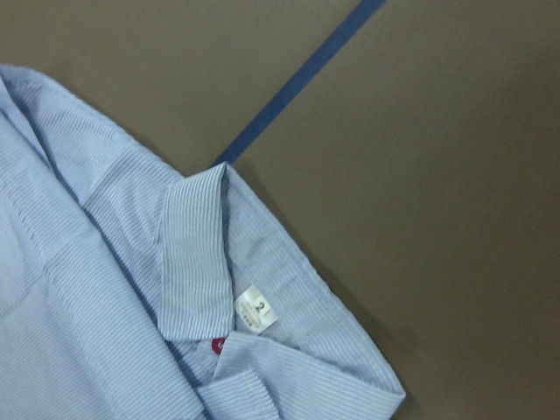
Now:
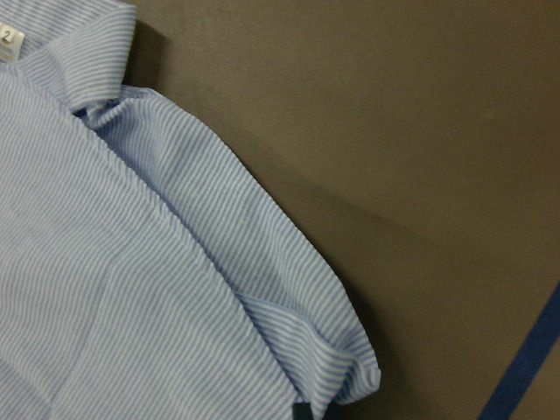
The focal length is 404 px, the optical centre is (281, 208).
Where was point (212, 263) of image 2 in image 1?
out of view
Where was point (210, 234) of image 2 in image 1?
out of view
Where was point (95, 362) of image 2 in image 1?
out of view
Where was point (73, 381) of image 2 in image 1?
out of view
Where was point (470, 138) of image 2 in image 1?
out of view
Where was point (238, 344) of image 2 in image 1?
out of view
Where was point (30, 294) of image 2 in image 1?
out of view
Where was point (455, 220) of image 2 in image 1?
out of view
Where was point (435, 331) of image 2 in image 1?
out of view
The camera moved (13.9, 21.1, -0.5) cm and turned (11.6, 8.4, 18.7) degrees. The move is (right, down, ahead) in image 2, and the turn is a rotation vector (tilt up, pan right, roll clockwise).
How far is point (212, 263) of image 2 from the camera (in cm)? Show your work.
Same point in image 1: out of view, so can't triangulate
Estimated depth ≈ 17.7 cm
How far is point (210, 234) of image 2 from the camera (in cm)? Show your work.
Same point in image 1: out of view, so can't triangulate
Estimated depth ≈ 18.8 cm
